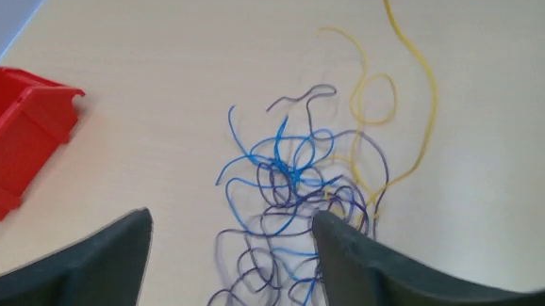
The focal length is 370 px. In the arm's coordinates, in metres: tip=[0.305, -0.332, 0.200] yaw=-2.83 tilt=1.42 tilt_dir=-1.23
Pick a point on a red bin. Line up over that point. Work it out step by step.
Red bin: pixel (8, 118)
Where the gripper would land: (289, 304)
Offset right in the picture ≈ -0.253 m
Offset up in the picture ≈ 0.169 m
Picture right, in the arm's axes = (cos(yaw), sin(yaw)) = (cos(-2.83), sin(-2.83)) = (-0.952, -0.307)
Picture up, in the arm's axes = (-sin(yaw), cos(yaw)) = (0.307, -0.952)
Move = offset right * picture right + offset up * picture up = -0.253 * (-0.952, -0.307) + 0.169 * (0.307, -0.952) = (0.293, -0.083) m
Target = tip + move = (0.305, -0.332) + (0.293, -0.083) = (0.598, -0.415) m
Length of the move = sqrt(0.293^2 + (-0.083)^2) = 0.305 m
Lined up before moving (within 0.02 m)? 0.305 >= 0.02, so no
